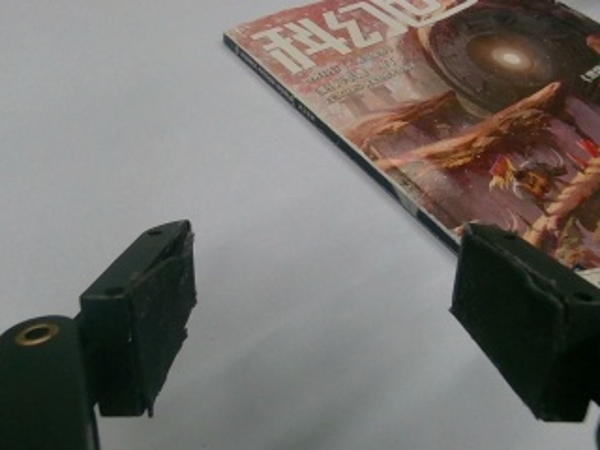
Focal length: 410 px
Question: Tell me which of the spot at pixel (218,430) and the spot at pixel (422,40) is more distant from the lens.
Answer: the spot at pixel (422,40)

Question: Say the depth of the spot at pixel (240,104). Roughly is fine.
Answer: 195 mm

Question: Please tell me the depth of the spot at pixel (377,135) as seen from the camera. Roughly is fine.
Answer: 179 mm

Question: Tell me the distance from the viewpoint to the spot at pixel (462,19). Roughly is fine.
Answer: 244 mm

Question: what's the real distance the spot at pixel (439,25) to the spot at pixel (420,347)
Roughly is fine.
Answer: 195 mm

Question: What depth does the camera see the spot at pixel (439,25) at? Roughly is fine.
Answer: 239 mm

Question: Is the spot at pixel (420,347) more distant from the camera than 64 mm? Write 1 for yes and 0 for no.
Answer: 1

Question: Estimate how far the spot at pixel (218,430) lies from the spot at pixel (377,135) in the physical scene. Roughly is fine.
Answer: 130 mm

